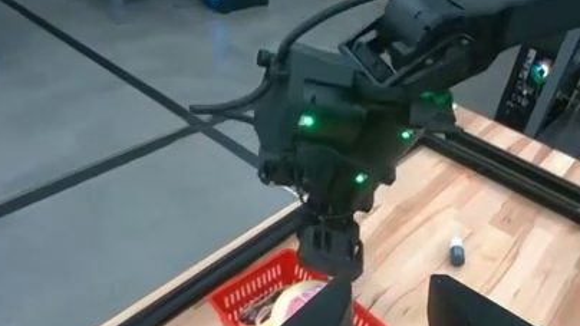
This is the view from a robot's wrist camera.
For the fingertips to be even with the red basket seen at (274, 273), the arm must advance 37 cm.
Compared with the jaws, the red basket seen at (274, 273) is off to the left.
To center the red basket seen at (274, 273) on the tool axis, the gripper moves 10 cm to the left and 19 cm down.
